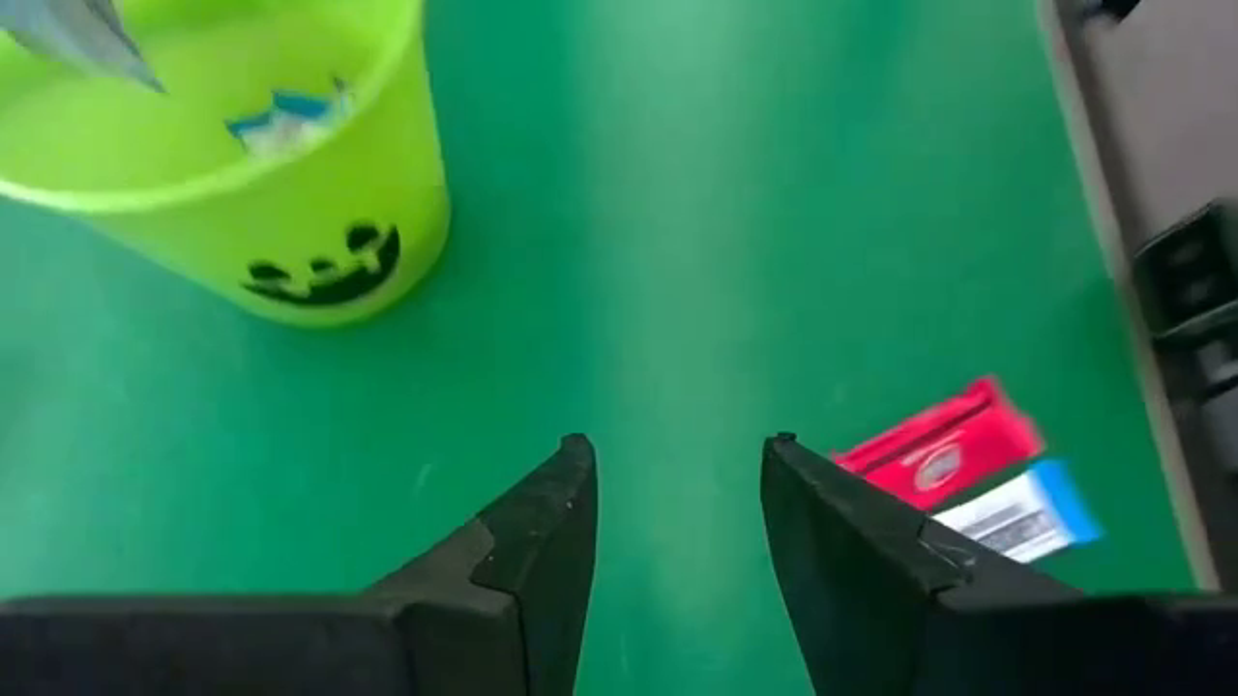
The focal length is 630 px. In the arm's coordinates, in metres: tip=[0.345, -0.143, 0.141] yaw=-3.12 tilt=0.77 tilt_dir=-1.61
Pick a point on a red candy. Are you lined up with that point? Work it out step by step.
Red candy: at (964, 437)
Going straight down, the gripper lands at: (633, 558)
Error right in the picture ≈ 0.137 m
Error up in the picture ≈ 0.046 m
Picture right, in the arm's axes = (cos(yaw), sin(yaw)) = (cos(-3.12), sin(-3.12)) = (-1.000, -0.022)
Picture up, in the arm's axes = (-sin(yaw), cos(yaw)) = (0.022, -1.000)
Move = error right × picture right + error up × picture up = 0.137 × (-1.000, -0.022) + 0.046 × (0.022, -1.000) = (-0.136, -0.049) m
Goal = tip + move = (0.345, -0.143) + (-0.136, -0.049) = (0.209, -0.192) m
Length of the move = √((-0.136)² + (-0.049)²) = 0.145 m
Lined up (within 0.02 m)? 0.145 ≥ 0.02, so no
